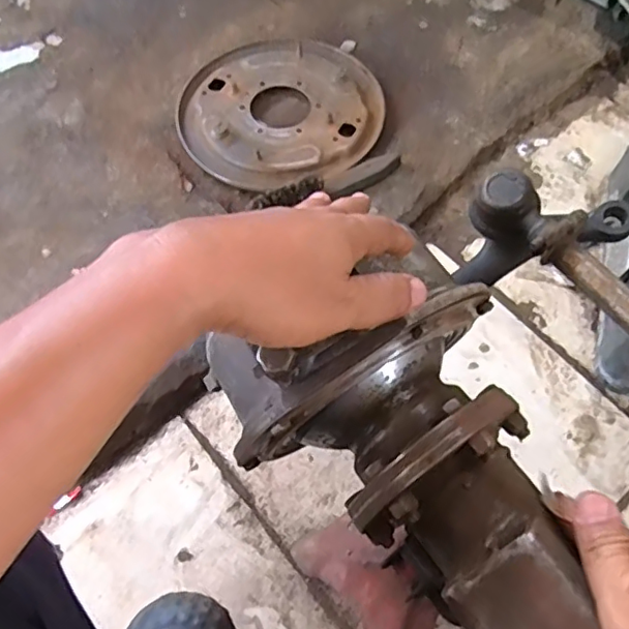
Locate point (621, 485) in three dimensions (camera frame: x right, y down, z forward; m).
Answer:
(0.341, 0.190, 0.666)

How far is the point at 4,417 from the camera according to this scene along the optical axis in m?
0.20

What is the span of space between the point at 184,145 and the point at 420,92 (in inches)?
14.05

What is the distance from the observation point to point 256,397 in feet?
1.18

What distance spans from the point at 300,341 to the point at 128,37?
2.788ft

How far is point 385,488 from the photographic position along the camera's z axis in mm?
332

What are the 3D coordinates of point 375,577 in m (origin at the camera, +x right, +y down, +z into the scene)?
(0.052, 0.226, 0.515)

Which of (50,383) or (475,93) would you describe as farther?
(475,93)

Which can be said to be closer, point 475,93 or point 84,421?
point 84,421

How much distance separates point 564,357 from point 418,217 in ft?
0.85

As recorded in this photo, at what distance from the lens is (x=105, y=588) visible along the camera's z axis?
606 millimetres

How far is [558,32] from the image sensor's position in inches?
36.41

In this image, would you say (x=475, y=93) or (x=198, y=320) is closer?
(x=198, y=320)

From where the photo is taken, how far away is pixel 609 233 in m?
0.45

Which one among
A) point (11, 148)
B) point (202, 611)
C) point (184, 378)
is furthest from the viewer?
point (11, 148)

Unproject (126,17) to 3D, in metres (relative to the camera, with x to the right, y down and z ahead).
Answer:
(-0.297, -0.471, 0.949)

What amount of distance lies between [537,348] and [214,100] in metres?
0.57

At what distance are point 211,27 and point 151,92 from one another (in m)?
0.15

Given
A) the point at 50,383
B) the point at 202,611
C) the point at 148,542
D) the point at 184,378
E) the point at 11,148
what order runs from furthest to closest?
the point at 11,148, the point at 184,378, the point at 148,542, the point at 202,611, the point at 50,383

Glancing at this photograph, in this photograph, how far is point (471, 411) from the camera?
1.100 feet

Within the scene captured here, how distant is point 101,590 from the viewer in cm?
60.6

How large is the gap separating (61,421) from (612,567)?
24.2 centimetres

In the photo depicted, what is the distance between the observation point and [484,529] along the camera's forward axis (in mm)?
328
